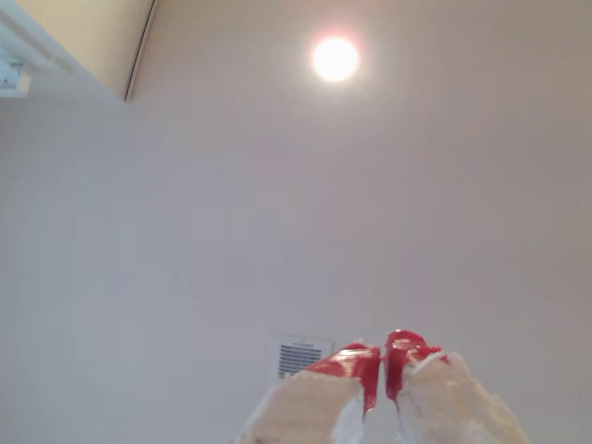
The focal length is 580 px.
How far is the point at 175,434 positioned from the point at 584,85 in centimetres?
114.1

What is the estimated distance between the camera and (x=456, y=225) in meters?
1.068

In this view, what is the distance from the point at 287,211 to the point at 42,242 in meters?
0.561

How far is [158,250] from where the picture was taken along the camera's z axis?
3.699ft

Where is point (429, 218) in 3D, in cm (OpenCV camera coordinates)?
(25.4, -0.6, 107.4)

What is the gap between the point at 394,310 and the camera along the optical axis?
1075mm

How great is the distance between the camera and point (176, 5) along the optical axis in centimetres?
114.1

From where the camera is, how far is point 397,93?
42.80 inches

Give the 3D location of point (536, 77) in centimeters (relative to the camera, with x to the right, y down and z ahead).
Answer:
(48.8, -30.4, 105.8)

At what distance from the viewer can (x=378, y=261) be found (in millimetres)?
1081

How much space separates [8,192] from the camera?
1.172m

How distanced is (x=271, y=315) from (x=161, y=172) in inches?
14.26

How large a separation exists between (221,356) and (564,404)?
28.30 inches

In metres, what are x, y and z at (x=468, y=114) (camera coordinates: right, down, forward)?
(0.337, -0.215, 1.071)

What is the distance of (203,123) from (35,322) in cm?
59.0

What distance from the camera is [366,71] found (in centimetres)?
109.5

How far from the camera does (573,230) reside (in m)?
1.042

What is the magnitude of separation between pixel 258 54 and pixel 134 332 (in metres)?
0.625
